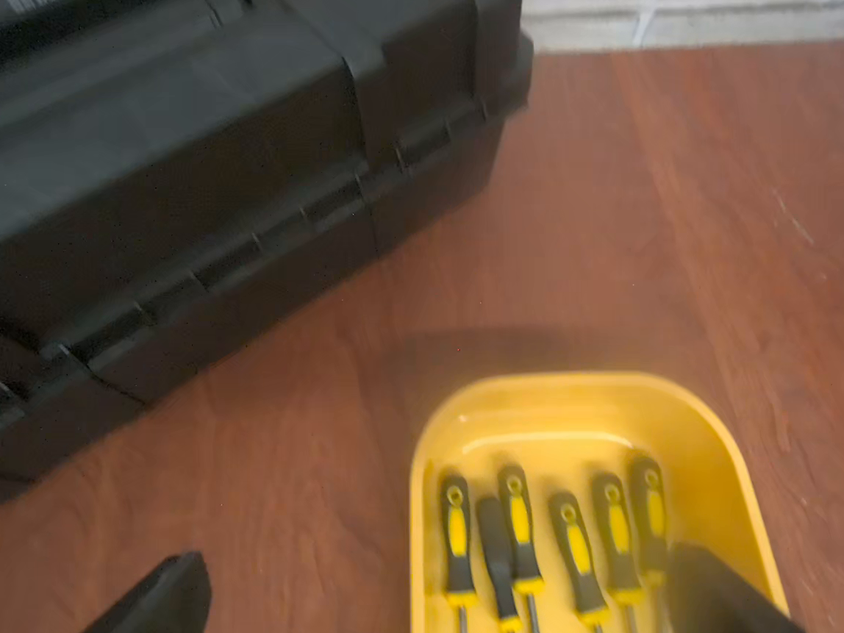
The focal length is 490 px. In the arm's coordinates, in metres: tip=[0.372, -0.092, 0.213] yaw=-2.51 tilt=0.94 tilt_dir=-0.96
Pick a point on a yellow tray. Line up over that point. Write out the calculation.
Yellow tray: pixel (571, 423)
Where the gripper would land: (431, 556)
Gap right in the image ≈ 0.087 m
Gap up in the image ≈ 0.068 m
Image right, in the arm's axes = (cos(yaw), sin(yaw)) = (cos(-2.51), sin(-2.51)) = (-0.807, -0.590)
Image up, in the arm's axes = (-sin(yaw), cos(yaw)) = (0.590, -0.807)
Move = gap right × image right + gap up × image up = 0.087 × (-0.807, -0.590) + 0.068 × (0.590, -0.807) = (-0.030, -0.106) m
New position = tip + move = (0.372, -0.092) + (-0.030, -0.106) = (0.342, -0.198) m
Distance to move = √((-0.030)² + (-0.106)²) = 0.110 m
Lined up to begin with (within 0.02 m)? 0.110 ≥ 0.02, so no
